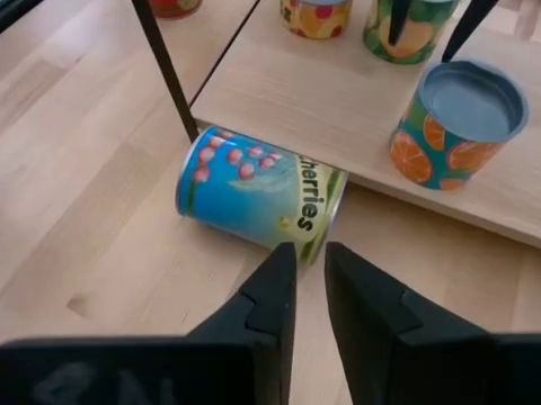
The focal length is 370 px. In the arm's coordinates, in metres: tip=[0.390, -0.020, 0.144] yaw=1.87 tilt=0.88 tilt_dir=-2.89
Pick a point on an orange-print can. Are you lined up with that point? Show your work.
Orange-print can: at (316, 18)
Spot straight below the gripper: (283, 346)
Offset right in the image ≈ 0.022 m
Offset up in the image ≈ 0.236 m
Image right, in the arm's axes = (cos(yaw), sin(yaw)) = (cos(1.87), sin(1.87)) = (-0.295, 0.956)
Image up, in the arm's axes = (-sin(yaw), cos(yaw)) = (-0.956, -0.295)
Move = offset right × image right + offset up × image up = 0.022 × (-0.295, 0.956) + 0.236 × (-0.956, -0.295) = (-0.232, -0.049) m
Target = tip + move = (0.390, -0.020) + (-0.232, -0.049) = (0.158, -0.069) m
Length of the move = √((-0.232)² + (-0.049)²) = 0.237 m
Lined up (within 0.02 m)? 0.237 ≥ 0.02, so no
